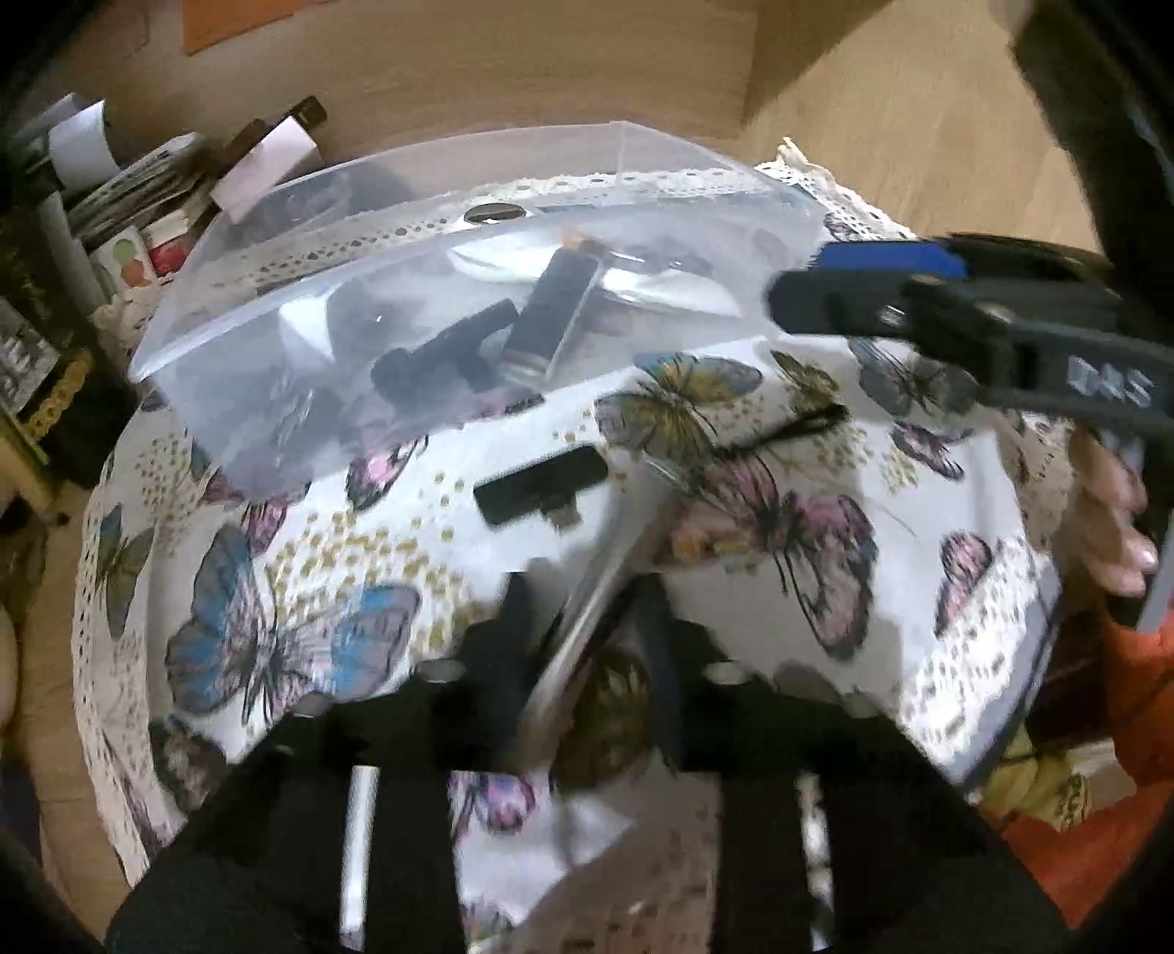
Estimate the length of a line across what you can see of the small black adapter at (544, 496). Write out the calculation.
Physical span: about 4.3 cm
Edges: (485, 519), (607, 472)
Span in the image = sqrt((607 - 485)^2 + (519 - 472)^2) = 131 px
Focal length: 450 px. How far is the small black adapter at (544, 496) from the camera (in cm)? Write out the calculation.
Depth = focal length * physical span / span in the image = 450 * 4.3 / 131 = 14.8 cm
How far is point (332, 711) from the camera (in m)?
0.07
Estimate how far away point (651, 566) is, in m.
0.13
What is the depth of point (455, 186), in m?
0.24
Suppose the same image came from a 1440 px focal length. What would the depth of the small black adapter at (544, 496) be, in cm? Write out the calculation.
Depth = focal length * physical span / span in the image = 1440 * 4.3 / 131 = 47.3 cm
